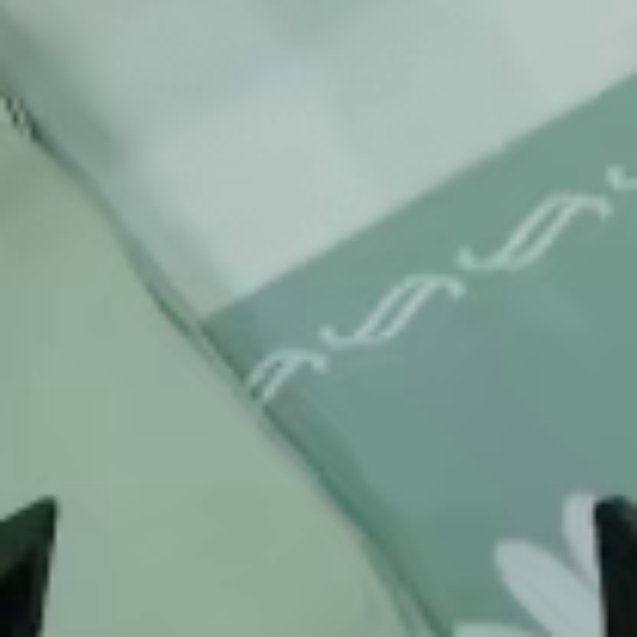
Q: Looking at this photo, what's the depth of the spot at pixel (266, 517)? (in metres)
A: Maybe 0.323 m.
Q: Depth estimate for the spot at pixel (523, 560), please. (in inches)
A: 12.1 in or so.
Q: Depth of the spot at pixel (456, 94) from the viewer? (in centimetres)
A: Around 29.0 cm.
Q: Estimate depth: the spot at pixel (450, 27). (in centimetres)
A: About 28.7 cm from the camera.
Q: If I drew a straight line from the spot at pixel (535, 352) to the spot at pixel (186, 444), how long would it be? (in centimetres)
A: Straight line: 8.5 cm.
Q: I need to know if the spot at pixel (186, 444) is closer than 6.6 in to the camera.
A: no
